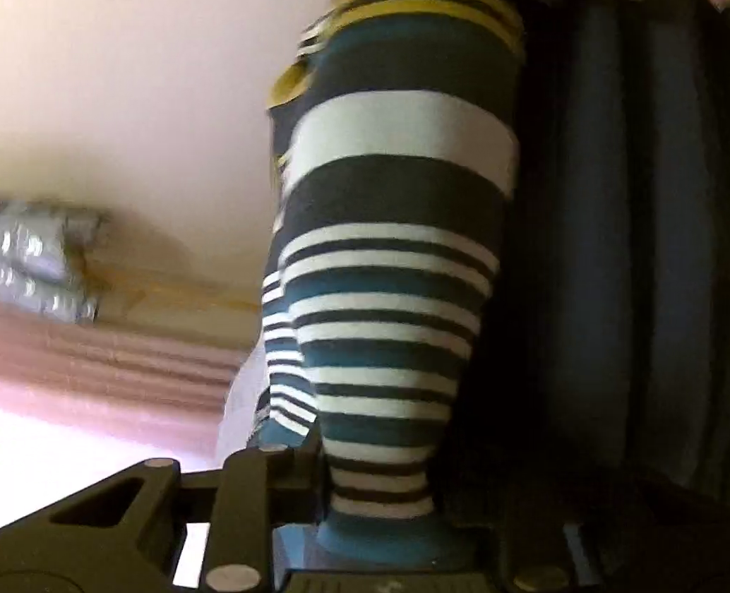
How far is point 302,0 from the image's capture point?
4.439 feet

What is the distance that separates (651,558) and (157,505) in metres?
0.08

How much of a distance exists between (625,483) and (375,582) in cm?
4.8

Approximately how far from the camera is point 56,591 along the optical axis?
0.05 m

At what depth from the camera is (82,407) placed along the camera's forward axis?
1.75 m

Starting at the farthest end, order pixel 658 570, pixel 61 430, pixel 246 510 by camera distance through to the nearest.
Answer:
pixel 61 430 → pixel 246 510 → pixel 658 570

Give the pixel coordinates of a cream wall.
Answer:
(44, 61)

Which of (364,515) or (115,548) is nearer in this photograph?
(115,548)

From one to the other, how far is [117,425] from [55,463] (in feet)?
0.96

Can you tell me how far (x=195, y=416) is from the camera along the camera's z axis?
195.0 centimetres

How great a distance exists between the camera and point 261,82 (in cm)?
157.1

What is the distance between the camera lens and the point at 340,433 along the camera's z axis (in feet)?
0.35

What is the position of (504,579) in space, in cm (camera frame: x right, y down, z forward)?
(1.8, 3.7, 6.1)

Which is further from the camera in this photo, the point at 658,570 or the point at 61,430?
the point at 61,430

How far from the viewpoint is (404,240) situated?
112mm

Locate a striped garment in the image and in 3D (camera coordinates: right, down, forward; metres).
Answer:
(398,272), at (0.007, -0.005, 0.111)

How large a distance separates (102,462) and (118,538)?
1.93 m

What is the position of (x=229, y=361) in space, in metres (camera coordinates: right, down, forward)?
(-0.571, 0.270, 2.145)

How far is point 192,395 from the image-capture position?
6.531 ft
